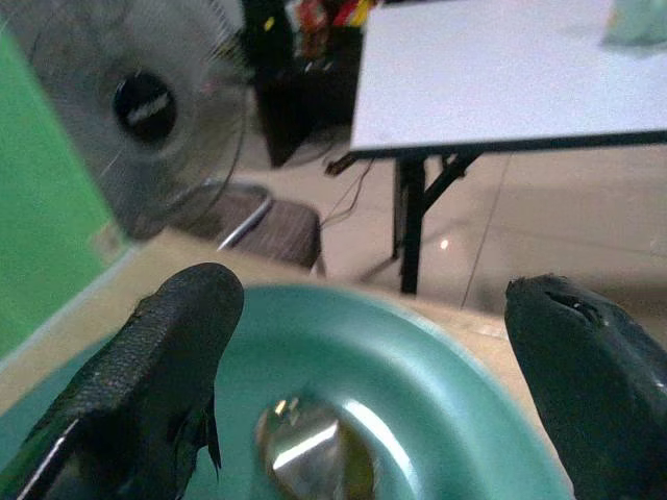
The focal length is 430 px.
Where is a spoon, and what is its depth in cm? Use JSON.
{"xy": [316, 457], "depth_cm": 16.4}
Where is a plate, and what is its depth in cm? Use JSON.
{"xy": [445, 432], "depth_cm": 17.1}
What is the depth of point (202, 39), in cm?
63.0
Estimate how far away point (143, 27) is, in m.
0.549
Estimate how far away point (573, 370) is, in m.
0.073
